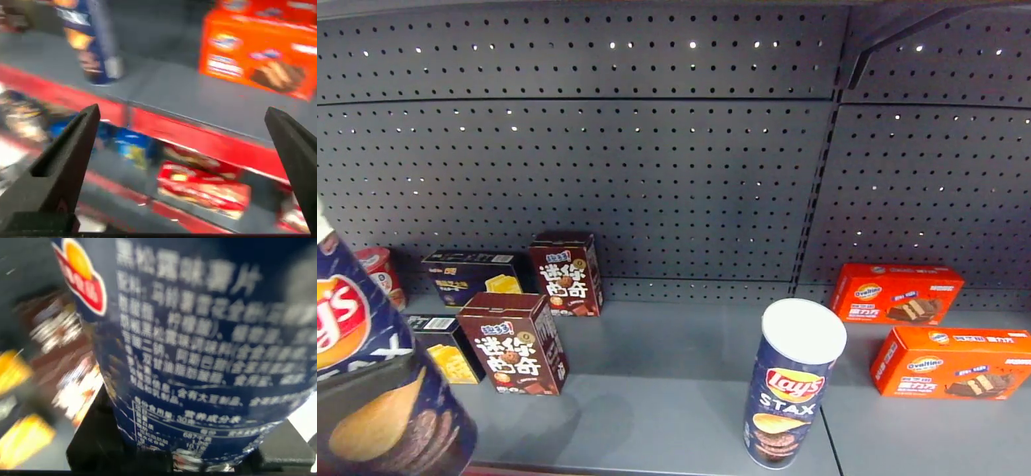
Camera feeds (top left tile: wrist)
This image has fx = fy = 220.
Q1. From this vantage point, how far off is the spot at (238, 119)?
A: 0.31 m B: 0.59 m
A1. A

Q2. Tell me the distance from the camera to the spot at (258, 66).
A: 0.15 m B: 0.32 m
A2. B

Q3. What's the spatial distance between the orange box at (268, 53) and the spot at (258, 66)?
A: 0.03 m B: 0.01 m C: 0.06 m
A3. A

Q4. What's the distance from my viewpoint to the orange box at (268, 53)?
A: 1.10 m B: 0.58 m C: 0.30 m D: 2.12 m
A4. C

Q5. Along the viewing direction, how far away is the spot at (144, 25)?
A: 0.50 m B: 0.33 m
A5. A

